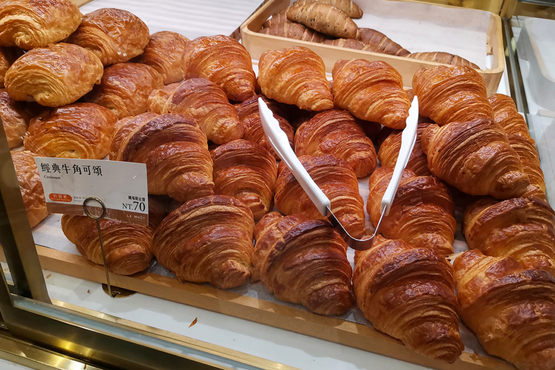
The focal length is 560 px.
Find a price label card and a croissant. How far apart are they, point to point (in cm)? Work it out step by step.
Price label card: at (97, 185), depth ≈ 58.4 cm
Croissant: at (409, 296), depth ≈ 57.9 cm
Gap in the image plane ≈ 34.5 cm
Depth gap = 58.4 − 57.9 = 0.5 cm
Straight-line distance = √(gap in the image plane² + depth gap²) = √(34.5² + 0.5²) = 34.5 cm
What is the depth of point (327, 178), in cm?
70.7
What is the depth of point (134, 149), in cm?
65.7
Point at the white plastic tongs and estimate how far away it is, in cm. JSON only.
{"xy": [314, 188], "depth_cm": 62.8}
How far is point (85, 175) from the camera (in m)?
0.580
